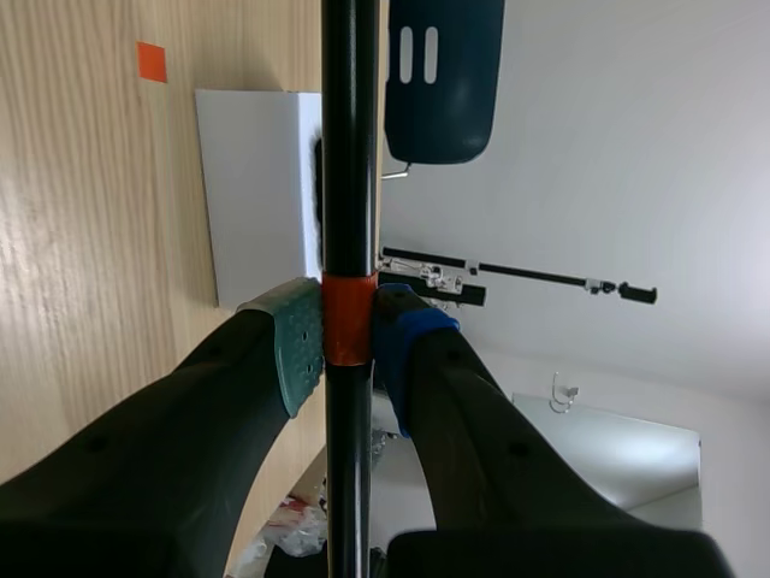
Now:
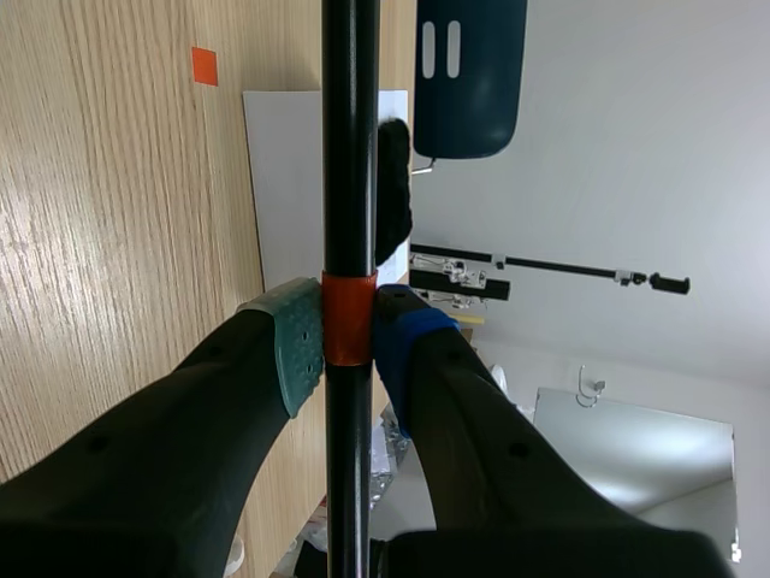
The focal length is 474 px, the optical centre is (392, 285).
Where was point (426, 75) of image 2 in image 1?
[403, 80]
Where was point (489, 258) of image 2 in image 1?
[462, 263]
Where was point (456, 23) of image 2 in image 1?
[434, 29]
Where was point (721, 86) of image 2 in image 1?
[690, 101]
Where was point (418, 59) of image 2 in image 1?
[393, 64]
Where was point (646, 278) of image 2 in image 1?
[615, 287]
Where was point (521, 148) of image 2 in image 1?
[494, 155]
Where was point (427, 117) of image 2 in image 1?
[403, 122]
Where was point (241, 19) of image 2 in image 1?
[193, 16]
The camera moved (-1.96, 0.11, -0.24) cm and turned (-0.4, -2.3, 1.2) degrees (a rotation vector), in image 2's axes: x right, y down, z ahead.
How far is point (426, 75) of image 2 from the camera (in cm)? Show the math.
Same point in image 1: (403, 80)
Lens distortion: small
Without the rotation = (403, 80) rotated by (0.4, 2.3, -1.2) degrees = (418, 75)
Disparity in x = 418 - 426 = -8 px, too small to triangulate
Estimated depth: about 105.8 cm
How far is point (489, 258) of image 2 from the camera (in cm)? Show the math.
Same point in image 1: (462, 263)
Lens distortion: small
Without the rotation = (462, 263) rotated by (0.4, 2.3, -1.2) degrees = (481, 258)
Disparity in x = 481 - 489 = -8 px, too small to triangulate
Estimated depth: about 119.1 cm
